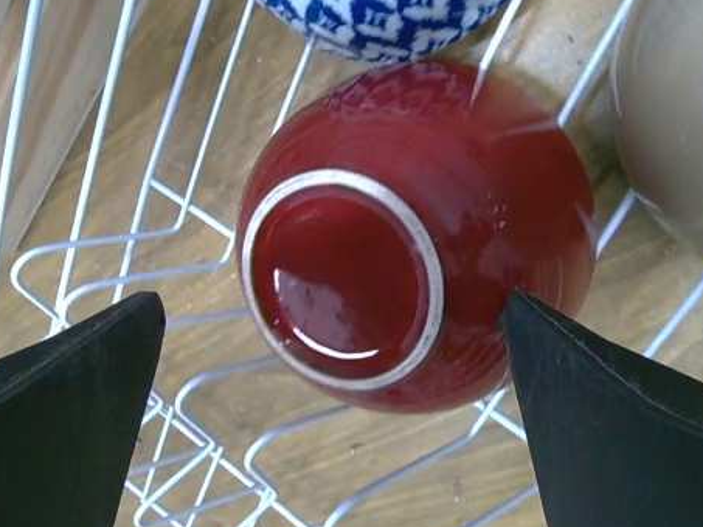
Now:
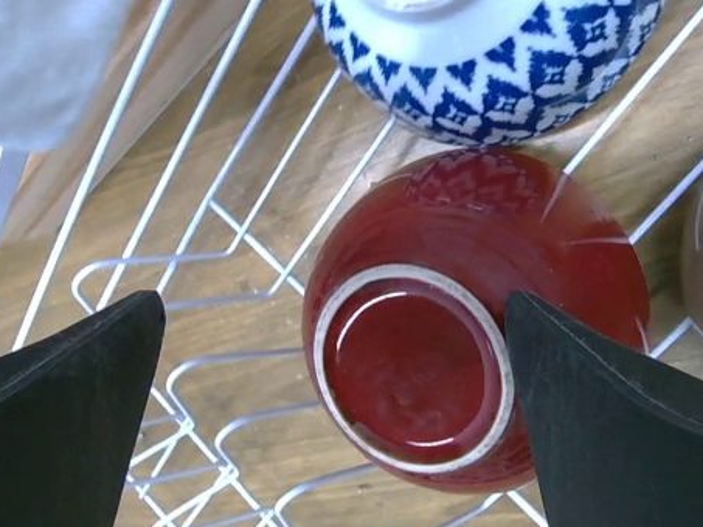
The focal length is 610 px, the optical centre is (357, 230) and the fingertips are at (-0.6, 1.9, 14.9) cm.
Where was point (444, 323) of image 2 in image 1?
[371, 225]
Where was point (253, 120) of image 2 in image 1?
[175, 90]
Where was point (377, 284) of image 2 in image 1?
[297, 196]
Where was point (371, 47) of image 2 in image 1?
out of view
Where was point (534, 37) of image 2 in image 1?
out of view
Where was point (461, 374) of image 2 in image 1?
[392, 275]
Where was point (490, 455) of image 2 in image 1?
[433, 356]
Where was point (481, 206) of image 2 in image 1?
[406, 110]
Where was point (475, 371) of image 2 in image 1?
[405, 269]
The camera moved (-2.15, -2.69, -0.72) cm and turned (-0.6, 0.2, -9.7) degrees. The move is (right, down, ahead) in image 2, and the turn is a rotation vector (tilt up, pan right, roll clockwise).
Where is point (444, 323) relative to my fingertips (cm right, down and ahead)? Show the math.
Match in image 1: (371, 225)
Lens distortion: small
Corrected for the turn = (371, 225) rotated by (0.6, -0.2, 9.7) degrees = (370, 221)
Parallax in y = 221 - 323 = -102 px
Pixels from centre = 221 - 230 = -9 px
Depth = (focal length * move down - pixels from centre * move ahead) / parallax = (610 * (-2.69) - (-9) * (-0.72)) / (-102) = (-1640.9 - 6.48) / (-102) = -1647.38 / (-102) = 16.2 cm
Right of the camera = (x - centre x) * depth / focal length = (444 - 357) * 16.2 / 610 = 2.3 cm
Down from the camera = (y - centre y) * depth / focal length = (323 - 230) * 16.2 / 610 = 2.5 cm
From the fingertips = (right, down, depth) - fingertips = (2.3, 2.5, 16.2) - (-0.6, 1.9, 14.9) = (2.9, 0.6, 1.3) cm
Is that point where the fingertips would close? maybe
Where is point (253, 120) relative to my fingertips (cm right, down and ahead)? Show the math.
Match in image 1: (175, 90)
Lens distortion: small
Corrected for the turn = (175, 90) rotated by (0.6, -0.2, 9.7) degrees = (199, 54)
Parallax in y = 54 - 120 = -66 px
Pixels from centre = 54 - 230 = -176 px
Depth = (focal length * move down - pixels from centre * move ahead) / parallax = (610 * (-2.69) - (-176) * (-0.72)) / (-66) = (-1640.9 - 126.72) / (-66) = -1767.62 / (-66) = 26.8 cm
Right of the camera = (x - centre x) * depth / focal length = (253 - 357) * 26.8 / 610 = -4.6 cm
Down from the camera = (y - centre y) * depth / focal length = (120 - 230) * 26.8 / 610 = -4.8 cm
From the fingertips = (right, down, depth) - fingertips = (-4.6, -4.8, 26.8) - (-0.6, 1.9, 14.9) = (-4.0, -6.7, 11.9) cm
Is that point where the fingertips would close? no
